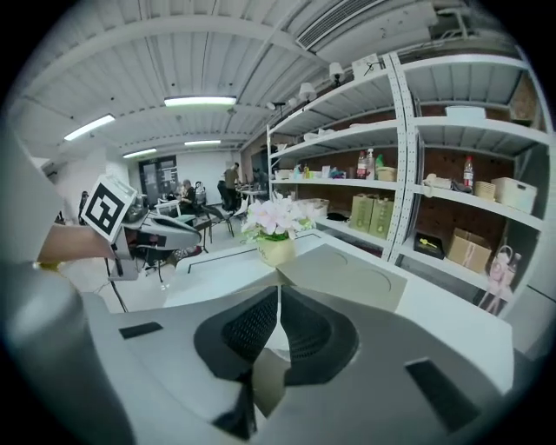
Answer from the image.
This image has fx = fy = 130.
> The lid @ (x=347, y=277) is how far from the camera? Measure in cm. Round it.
Depth: 24 centimetres.
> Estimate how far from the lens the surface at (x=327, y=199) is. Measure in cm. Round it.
The depth is 198 centimetres.
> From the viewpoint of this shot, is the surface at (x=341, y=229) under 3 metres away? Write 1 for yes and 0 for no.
1
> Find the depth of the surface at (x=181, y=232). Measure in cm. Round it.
It's about 19 centimetres away.
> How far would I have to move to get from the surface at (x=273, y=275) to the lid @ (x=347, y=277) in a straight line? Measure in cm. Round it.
~16 centimetres
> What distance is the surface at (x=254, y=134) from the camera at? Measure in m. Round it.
3.83 metres from the camera.
